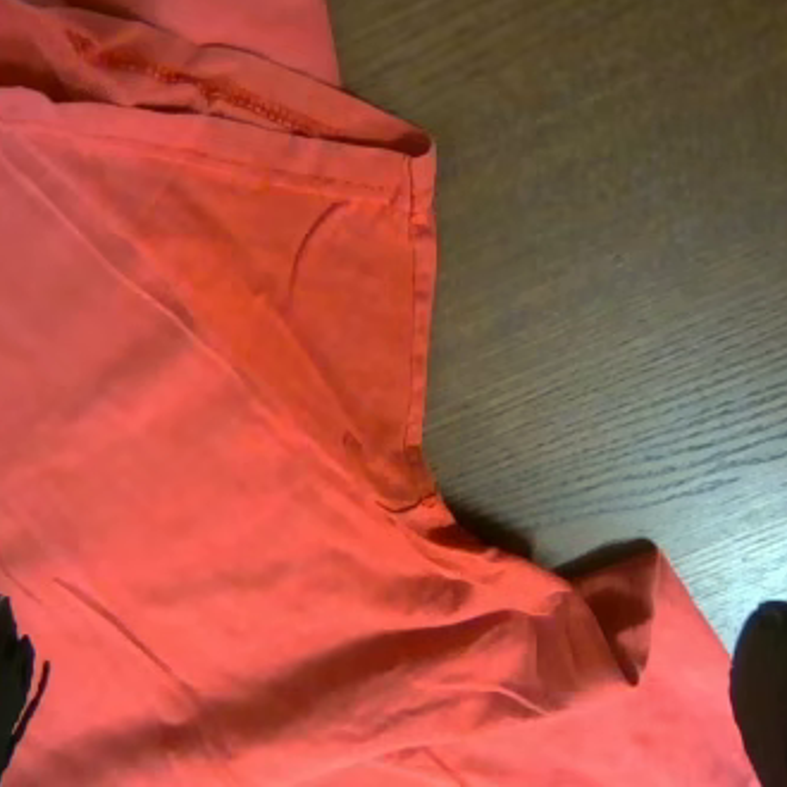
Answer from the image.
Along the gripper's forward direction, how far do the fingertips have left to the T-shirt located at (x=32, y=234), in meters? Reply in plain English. Looking down the gripper's axis, the fingertips are behind the T-shirt located at (x=32, y=234) by 0.194 m.
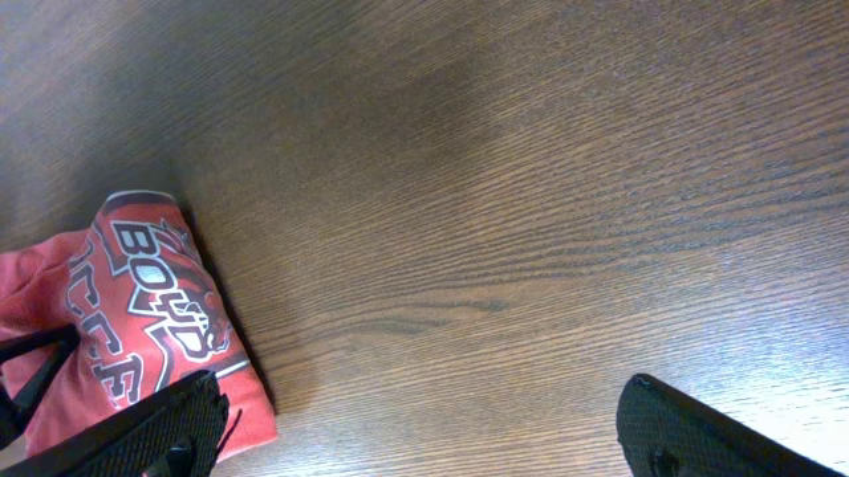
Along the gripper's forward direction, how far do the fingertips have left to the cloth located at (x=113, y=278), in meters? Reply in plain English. Looking down the gripper's axis, the fingertips are behind the cloth located at (x=113, y=278) by 0.167 m.
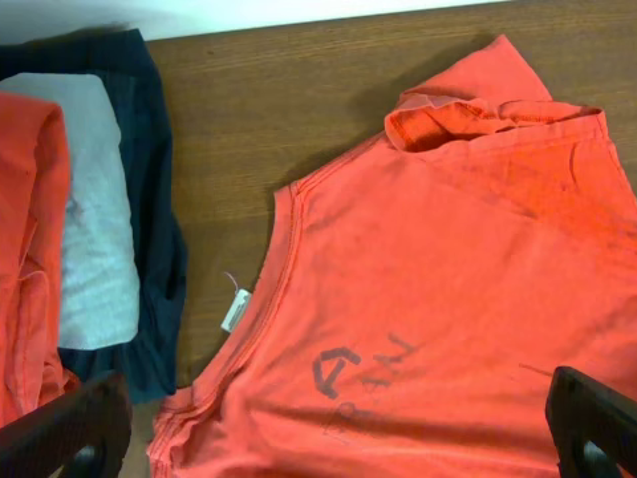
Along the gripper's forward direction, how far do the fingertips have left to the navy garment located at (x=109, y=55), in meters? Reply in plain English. Looking down the gripper's axis, the fingertips are behind the navy garment located at (x=109, y=55) by 0.258 m.
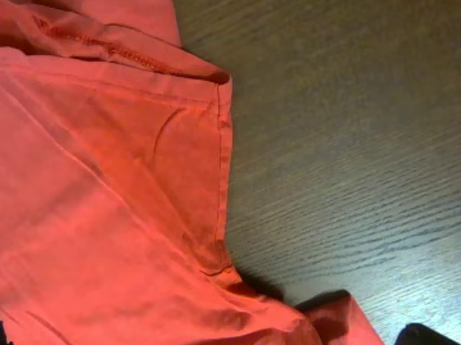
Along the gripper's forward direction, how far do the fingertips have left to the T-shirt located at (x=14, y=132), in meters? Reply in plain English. Looking down the gripper's axis, the fingertips are behind the T-shirt located at (x=14, y=132) by 0.193 m.
